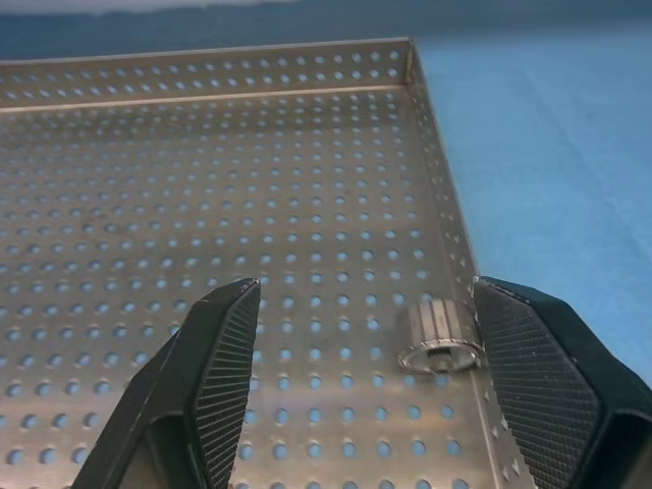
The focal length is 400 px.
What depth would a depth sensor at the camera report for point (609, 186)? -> 0.265 meters
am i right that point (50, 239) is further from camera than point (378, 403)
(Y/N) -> Y
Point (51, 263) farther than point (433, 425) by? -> 0.062 meters
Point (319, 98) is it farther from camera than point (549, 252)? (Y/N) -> Y
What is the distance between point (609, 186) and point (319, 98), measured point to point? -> 0.220 meters
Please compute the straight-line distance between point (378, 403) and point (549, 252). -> 0.138 meters
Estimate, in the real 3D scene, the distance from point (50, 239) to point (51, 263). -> 0.020 meters
